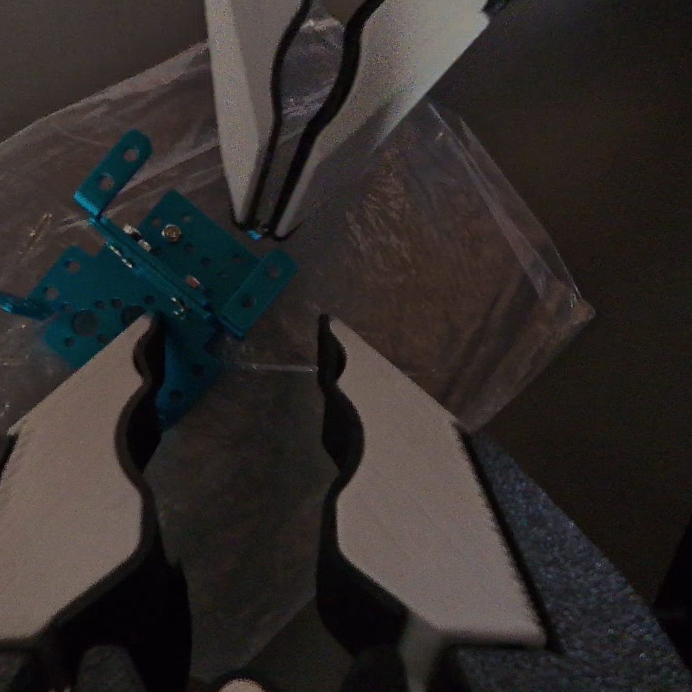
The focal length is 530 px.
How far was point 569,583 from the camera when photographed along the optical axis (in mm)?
73

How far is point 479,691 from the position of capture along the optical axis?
0.194 feet

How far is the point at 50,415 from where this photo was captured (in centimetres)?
8.7

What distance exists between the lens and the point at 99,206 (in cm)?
12.8

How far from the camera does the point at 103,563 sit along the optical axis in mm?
63

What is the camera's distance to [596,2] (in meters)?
0.267

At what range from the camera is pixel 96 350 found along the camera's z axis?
0.144 m
